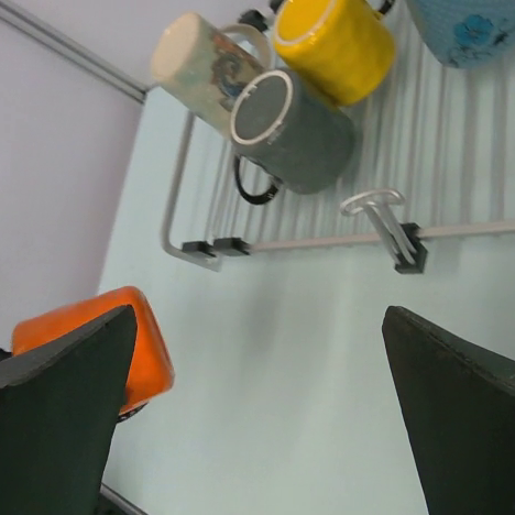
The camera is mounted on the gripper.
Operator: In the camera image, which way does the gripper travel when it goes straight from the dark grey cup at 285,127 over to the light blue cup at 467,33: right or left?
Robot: right
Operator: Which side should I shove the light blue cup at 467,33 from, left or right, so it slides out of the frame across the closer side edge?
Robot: left
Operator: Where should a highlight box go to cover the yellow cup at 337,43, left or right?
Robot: right
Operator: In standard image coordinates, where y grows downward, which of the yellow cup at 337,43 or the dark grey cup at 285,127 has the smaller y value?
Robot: the yellow cup
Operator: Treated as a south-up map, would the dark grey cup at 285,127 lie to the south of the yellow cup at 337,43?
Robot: no
